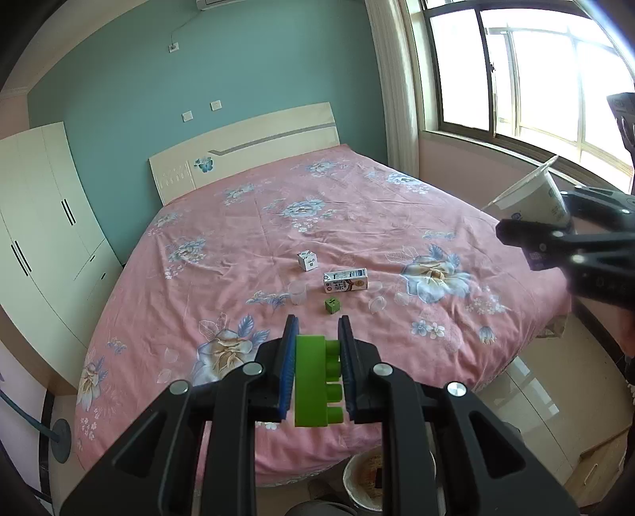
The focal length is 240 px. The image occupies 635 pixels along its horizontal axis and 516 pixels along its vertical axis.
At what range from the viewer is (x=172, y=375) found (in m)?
0.506

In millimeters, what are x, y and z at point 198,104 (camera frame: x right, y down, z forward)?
(-1075, -1403, 1599)

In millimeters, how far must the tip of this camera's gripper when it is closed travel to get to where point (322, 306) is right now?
515

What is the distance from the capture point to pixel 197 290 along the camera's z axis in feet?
2.557

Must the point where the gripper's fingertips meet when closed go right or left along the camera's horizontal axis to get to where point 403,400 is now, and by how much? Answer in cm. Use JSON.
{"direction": "right", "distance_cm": 2.5}

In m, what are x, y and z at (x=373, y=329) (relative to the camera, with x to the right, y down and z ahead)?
(0.125, 0.154, 0.545)

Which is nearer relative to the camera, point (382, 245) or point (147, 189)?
point (382, 245)

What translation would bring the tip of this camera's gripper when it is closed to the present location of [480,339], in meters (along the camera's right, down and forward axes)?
(0.374, 0.143, 0.328)

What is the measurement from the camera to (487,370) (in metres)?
0.436

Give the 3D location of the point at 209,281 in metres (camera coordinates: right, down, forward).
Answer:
(-0.396, 0.064, 0.804)

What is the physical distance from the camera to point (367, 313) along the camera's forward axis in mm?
589

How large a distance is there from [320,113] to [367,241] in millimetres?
1731

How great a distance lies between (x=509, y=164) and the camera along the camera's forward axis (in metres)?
1.105

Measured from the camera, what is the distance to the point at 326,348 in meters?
0.104

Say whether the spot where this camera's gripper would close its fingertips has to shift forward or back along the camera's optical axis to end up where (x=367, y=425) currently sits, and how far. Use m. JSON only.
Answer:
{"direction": "forward", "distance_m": 0.263}

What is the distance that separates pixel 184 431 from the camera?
4.9 cm

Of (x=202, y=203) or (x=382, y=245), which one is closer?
(x=382, y=245)

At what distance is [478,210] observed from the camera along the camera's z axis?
86.6 cm

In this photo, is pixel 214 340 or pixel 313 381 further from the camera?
pixel 214 340

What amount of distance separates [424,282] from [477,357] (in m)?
0.257

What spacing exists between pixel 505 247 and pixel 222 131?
2164 millimetres

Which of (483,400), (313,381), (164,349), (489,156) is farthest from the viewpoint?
(489,156)

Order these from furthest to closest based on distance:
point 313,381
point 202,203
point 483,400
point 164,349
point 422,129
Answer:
point 422,129 → point 202,203 → point 483,400 → point 164,349 → point 313,381

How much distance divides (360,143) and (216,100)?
1.479 m

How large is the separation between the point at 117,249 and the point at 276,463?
9.051 feet

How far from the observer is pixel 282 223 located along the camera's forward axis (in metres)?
1.063

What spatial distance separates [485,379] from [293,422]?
18.22 inches
